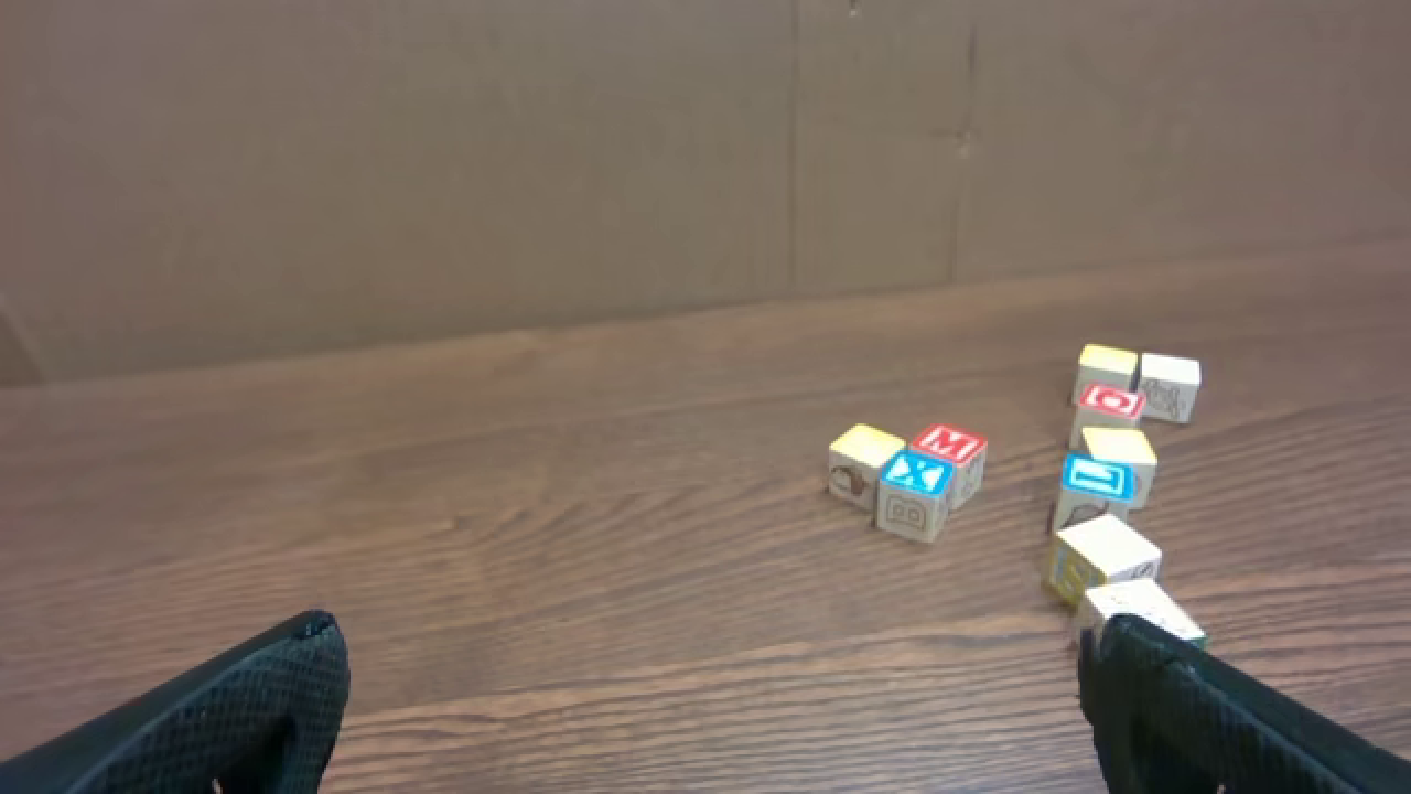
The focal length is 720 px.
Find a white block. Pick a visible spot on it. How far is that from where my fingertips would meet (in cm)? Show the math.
Where the fingertips would meet: at (701, 652), depth ~ 9.5 cm
White block: at (1169, 382), depth ~ 42.3 cm
Forward = object depth - fingertip depth = 42.3 - 9.5 = 32.8 cm
Right of the fingertips ~ 27.5 cm
Down from the fingertips ~ -4.3 cm
Total distance = sqrt(forward**2 + right**2 + down**2) = sqrt(32.8**2 + 27.5**2 + (-4.3)**2) = 43.0 cm
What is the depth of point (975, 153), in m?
0.597
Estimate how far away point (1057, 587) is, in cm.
32.2
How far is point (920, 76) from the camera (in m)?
0.564
